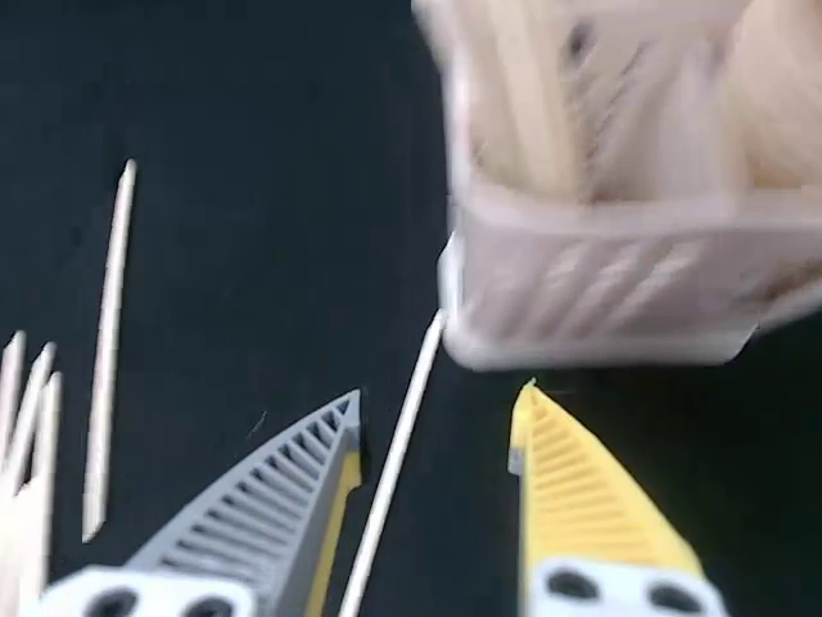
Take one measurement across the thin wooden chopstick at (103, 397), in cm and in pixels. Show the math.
True size: about 18.7 cm
Edges: (91, 537), (123, 171)
Size in pixels = sqrt((123 - 91)^2 + (537 - 171)^2) = 367 px
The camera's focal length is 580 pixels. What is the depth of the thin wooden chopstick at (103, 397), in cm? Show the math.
Distance = focal length * true size / size in pixels = 580 * 18.7 / 367 = 29.6 cm
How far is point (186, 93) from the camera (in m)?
0.335
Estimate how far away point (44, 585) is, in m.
0.266
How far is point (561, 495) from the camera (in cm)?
9.4
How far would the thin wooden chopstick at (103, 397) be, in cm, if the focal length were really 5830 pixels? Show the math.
Distance = focal length * true size / size in pixels = 5830 * 18.7 / 367 = 297.1 cm
